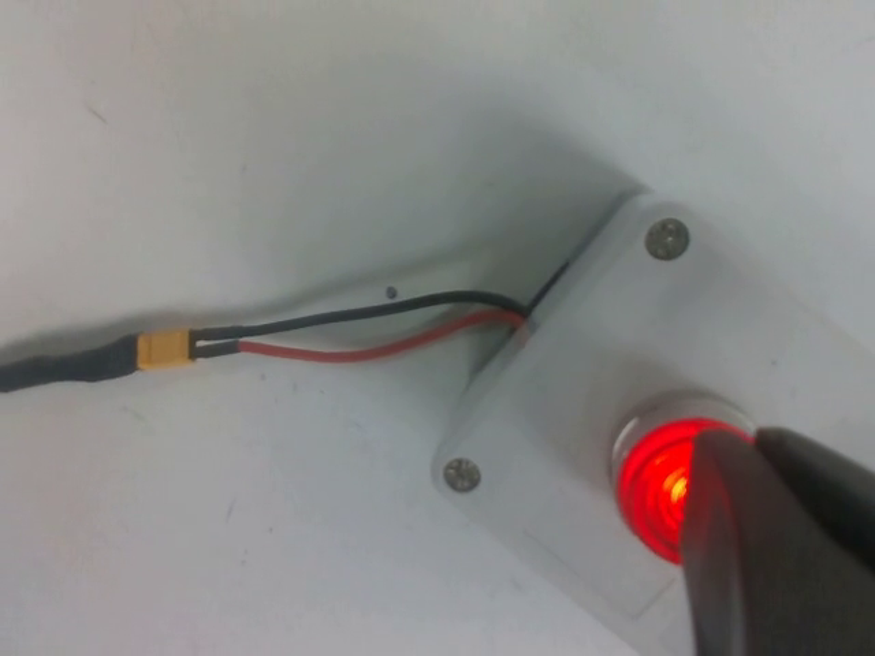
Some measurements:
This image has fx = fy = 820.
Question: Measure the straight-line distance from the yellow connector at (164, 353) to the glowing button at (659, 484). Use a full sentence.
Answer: In the real scene, the yellow connector at (164, 353) and the glowing button at (659, 484) are separated by 15 cm, point to point.

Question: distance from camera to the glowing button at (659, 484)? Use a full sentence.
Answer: The glowing button at (659, 484) is at a depth of 14 cm.

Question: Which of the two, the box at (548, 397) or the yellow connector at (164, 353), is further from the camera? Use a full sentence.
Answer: Of the box at (548, 397) and the yellow connector at (164, 353), the one sitting further away is the yellow connector.

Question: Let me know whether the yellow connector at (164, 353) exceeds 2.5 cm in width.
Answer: No

